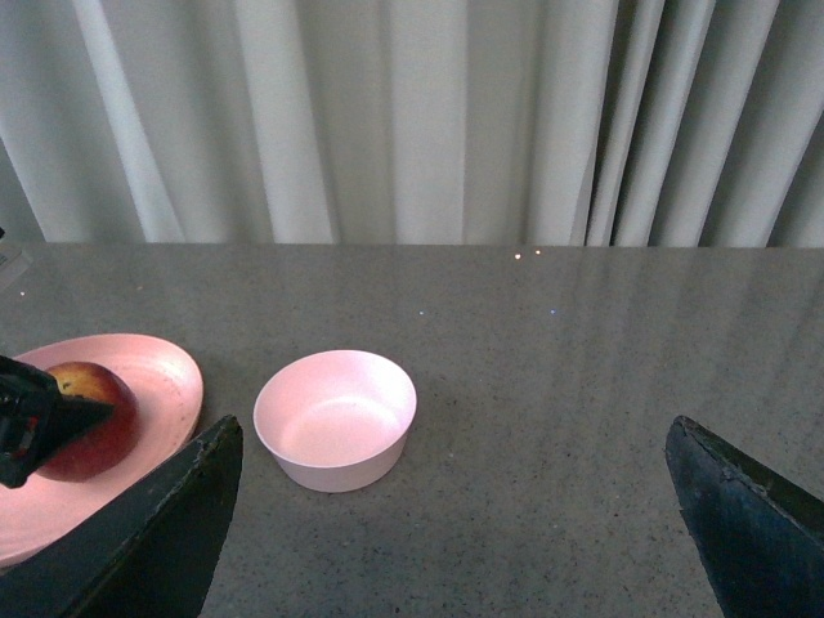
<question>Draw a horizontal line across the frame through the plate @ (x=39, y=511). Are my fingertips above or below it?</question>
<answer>above</answer>
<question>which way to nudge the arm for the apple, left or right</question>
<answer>left</answer>
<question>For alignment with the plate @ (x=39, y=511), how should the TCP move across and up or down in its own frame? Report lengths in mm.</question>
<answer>left by 268, down by 225</answer>
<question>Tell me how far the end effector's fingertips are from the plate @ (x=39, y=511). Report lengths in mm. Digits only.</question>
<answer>385</answer>
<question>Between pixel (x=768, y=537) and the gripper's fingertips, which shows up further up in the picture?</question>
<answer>the gripper's fingertips</answer>
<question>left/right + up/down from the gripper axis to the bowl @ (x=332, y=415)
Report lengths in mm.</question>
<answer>left by 76, down by 220</answer>
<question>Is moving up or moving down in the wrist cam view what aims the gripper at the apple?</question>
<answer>down</answer>
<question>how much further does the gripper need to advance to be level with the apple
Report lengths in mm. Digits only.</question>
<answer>191</answer>
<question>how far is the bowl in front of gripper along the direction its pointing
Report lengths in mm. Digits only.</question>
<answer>256</answer>
